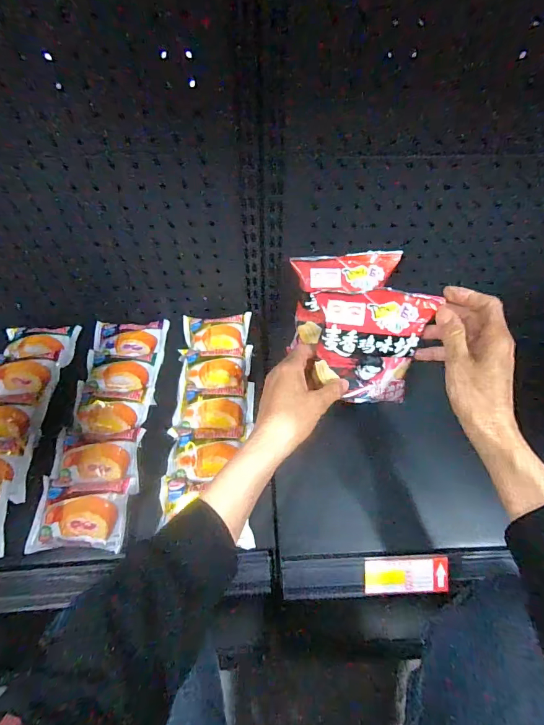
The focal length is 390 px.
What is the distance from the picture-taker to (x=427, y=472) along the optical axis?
477mm

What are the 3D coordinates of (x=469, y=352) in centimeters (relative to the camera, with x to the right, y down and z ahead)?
(18.6, -0.9, 36.7)

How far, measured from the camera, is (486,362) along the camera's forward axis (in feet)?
1.15

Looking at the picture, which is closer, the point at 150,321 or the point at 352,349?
the point at 352,349

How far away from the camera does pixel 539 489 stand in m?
0.31

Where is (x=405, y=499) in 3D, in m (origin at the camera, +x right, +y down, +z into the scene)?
(0.164, 0.167, 0.477)

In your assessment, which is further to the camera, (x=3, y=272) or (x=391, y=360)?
(x=3, y=272)

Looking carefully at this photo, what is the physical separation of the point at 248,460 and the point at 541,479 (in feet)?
0.80

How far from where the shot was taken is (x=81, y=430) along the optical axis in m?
0.48

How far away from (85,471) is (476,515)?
0.45m

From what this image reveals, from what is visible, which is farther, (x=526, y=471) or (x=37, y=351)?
(x=37, y=351)

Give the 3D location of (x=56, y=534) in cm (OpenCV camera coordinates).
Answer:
(-22.5, 17.9, 40.6)

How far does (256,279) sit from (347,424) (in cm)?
24.1

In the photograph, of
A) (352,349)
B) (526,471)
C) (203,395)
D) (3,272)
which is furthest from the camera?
(3,272)

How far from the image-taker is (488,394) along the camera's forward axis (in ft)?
1.13

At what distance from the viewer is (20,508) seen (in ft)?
1.44

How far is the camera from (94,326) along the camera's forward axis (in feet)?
1.95

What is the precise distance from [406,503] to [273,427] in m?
0.22

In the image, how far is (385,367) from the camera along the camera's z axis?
42.7cm

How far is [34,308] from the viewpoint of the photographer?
58.5 cm

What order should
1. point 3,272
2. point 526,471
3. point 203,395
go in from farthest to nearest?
point 3,272 → point 203,395 → point 526,471

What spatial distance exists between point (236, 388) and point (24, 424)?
0.26 metres

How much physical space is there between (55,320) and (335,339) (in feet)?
1.46
